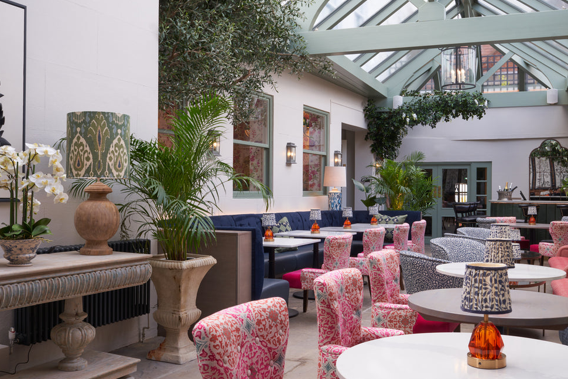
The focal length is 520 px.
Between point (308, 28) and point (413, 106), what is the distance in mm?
4679

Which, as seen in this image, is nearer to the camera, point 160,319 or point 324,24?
point 160,319

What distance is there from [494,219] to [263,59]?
209 inches

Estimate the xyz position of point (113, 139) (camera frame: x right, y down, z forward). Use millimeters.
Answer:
(-1095, -323, 3369)

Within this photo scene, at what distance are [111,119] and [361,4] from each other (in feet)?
18.6

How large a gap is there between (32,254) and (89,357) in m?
0.95

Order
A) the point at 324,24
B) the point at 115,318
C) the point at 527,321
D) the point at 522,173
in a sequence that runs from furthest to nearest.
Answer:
1. the point at 522,173
2. the point at 324,24
3. the point at 115,318
4. the point at 527,321

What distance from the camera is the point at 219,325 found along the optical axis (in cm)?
153

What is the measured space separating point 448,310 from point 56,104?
2892 millimetres

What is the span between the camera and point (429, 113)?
36.4 ft

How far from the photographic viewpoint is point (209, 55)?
197 inches

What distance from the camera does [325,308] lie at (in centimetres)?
226

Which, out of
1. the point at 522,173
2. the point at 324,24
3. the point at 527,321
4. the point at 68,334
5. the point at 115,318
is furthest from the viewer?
the point at 522,173

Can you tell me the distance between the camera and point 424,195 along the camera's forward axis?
11.3 meters

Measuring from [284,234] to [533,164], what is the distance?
795cm

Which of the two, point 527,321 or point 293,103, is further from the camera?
point 293,103

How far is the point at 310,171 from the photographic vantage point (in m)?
9.61

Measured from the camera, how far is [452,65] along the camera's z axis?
21.5 feet

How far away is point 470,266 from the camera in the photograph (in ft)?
5.34

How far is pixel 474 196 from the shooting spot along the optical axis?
12303 mm

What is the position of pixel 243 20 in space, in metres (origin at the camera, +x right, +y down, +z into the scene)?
(-0.43, -1.83, 5.68)

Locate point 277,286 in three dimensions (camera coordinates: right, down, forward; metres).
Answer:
(-0.06, 0.87, 4.69)

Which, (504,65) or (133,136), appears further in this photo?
(504,65)
